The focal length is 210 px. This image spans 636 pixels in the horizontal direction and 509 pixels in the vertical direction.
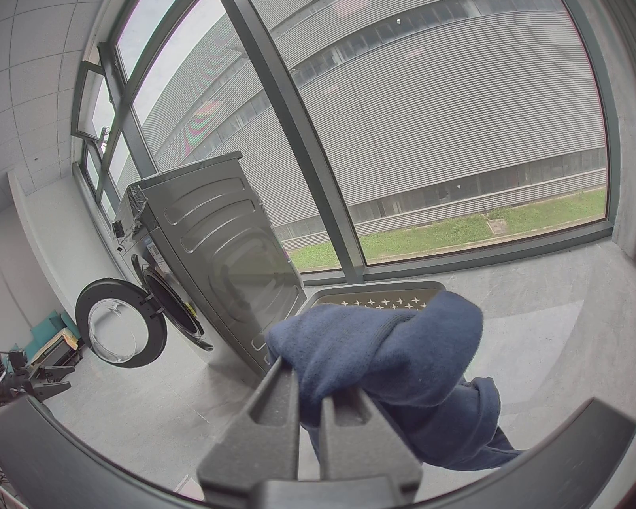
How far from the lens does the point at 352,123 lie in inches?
29.88

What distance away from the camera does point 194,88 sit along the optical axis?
0.901 metres

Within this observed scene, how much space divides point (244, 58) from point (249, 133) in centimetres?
40.1

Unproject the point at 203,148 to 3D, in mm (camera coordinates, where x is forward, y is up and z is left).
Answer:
(1117, 685, 743)

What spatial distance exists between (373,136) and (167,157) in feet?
5.180

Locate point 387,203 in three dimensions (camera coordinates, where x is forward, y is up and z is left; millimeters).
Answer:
(914, 233, -327)

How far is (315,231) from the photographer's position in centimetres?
112.9

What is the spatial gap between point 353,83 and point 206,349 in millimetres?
1199

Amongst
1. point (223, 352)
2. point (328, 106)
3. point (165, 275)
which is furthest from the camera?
point (328, 106)

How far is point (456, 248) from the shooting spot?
89.6cm

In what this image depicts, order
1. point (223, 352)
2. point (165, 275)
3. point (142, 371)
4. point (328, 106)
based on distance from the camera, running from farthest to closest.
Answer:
point (142, 371), point (328, 106), point (223, 352), point (165, 275)

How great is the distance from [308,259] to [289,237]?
18.0cm

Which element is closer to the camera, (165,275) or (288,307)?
(165,275)

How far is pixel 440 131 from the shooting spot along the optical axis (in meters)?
0.654

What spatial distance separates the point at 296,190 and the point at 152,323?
938 mm

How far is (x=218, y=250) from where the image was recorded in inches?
21.06

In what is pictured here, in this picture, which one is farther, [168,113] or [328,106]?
[168,113]

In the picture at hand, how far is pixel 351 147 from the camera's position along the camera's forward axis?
82.3 cm

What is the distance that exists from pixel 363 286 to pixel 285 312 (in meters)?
0.337

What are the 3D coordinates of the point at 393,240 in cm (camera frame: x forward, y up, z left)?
(100.6, 6.9, -38.1)

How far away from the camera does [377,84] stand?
62.8 cm

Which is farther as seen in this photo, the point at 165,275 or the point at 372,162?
the point at 372,162

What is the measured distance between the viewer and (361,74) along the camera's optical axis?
0.620 metres
